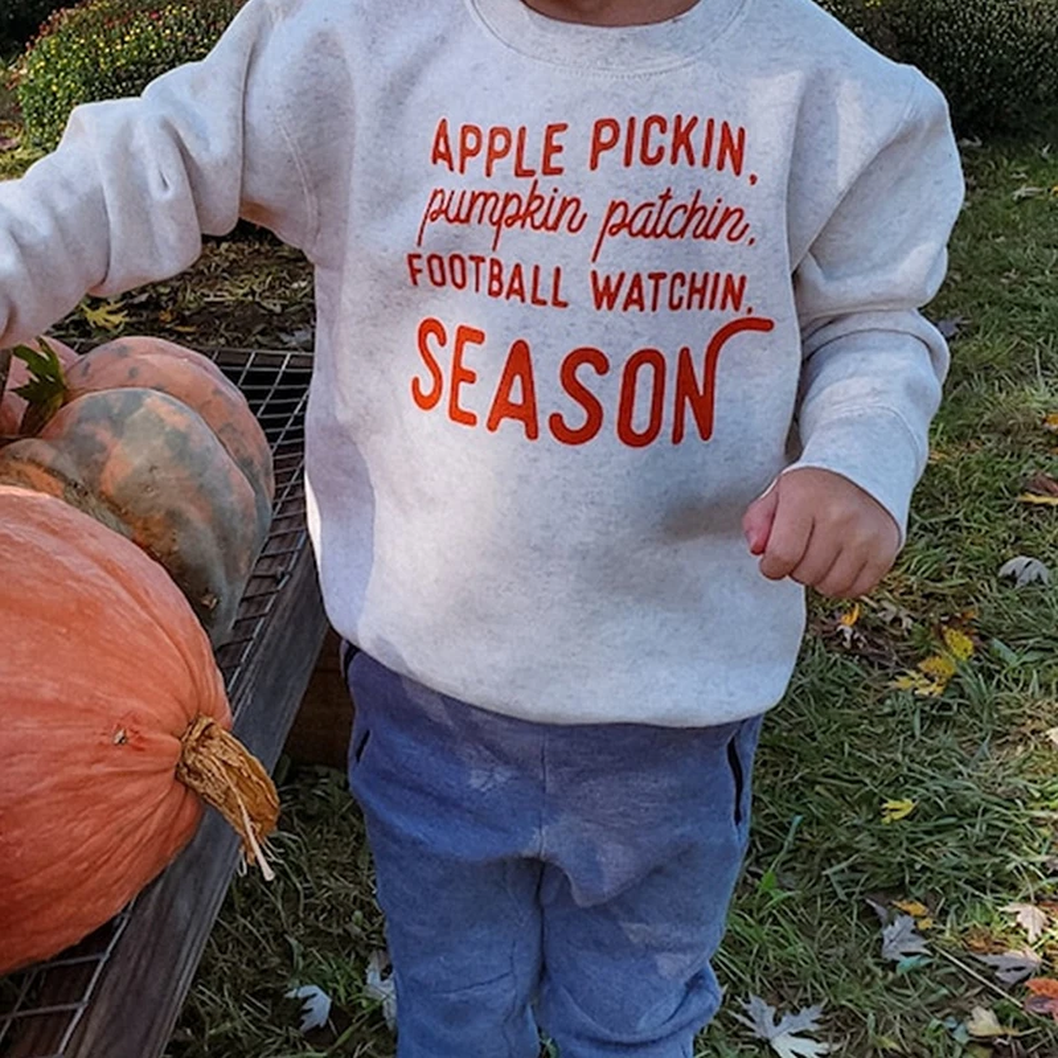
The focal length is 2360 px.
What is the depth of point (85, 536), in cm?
129.8
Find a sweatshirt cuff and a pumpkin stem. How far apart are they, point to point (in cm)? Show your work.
Sweatshirt cuff: at (869, 458), depth ≈ 117.1 cm
Pumpkin stem: at (230, 784), depth ≈ 124.4 cm
Gap across the image ≈ 36.8 cm
Depth gap = 124.4 - 117.1 = 7.3 cm
Total distance = √(gap across the image² + depth gap²) = √(36.8² + 7.3²) = 37.5 cm
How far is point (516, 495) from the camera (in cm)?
123.7
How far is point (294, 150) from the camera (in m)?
1.23
